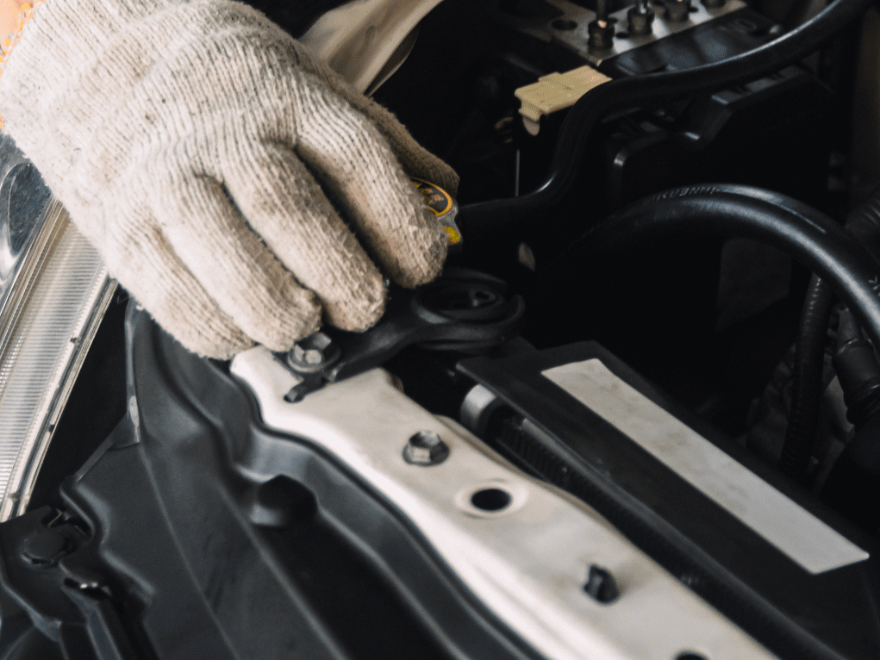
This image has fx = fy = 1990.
Looking at the white knit work glove at x=215, y=154, how wide is it, in mm? Format: JSON
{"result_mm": 99}
Give the depth of the white knit work glove at x=215, y=154 relative to the camera. Report lengths in mm. Format: JSON
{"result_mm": 658}
